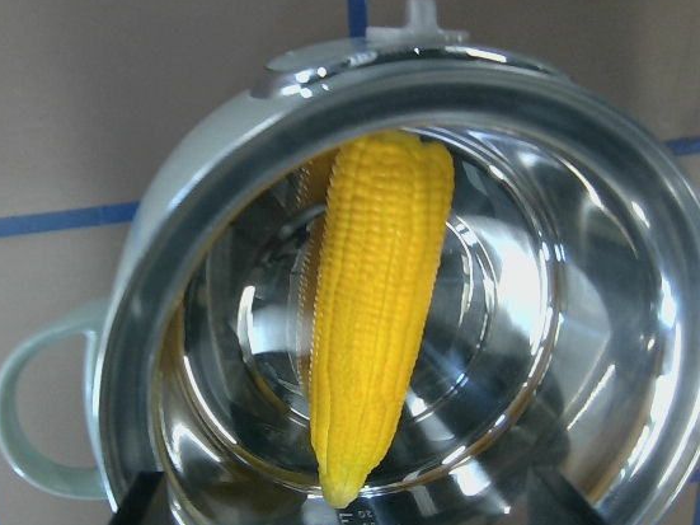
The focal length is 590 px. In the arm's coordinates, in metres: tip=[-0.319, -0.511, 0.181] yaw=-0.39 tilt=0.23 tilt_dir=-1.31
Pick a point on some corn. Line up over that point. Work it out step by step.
Corn: at (390, 187)
Going straight down, the gripper lands at: (283, 309)
Gap right in the image ~ 0.036 m
Gap up in the image ~ 0.068 m
Image right, in the arm's axes = (cos(yaw), sin(yaw)) = (cos(-0.39), sin(-0.39)) = (0.925, -0.380)
Image up, in the arm's axes = (-sin(yaw), cos(yaw)) = (0.380, 0.925)
Move = gap right * image right + gap up * image up = 0.036 * (0.925, -0.380) + 0.068 * (0.380, 0.925) = (0.059, 0.049) m
New position = tip + move = (-0.319, -0.511) + (0.059, 0.049) = (-0.260, -0.462) m
Length of the move = sqrt(0.059**2 + 0.049**2) = 0.077 m
Lined up before moving (within 0.02 m)? 0.077 >= 0.02, so no
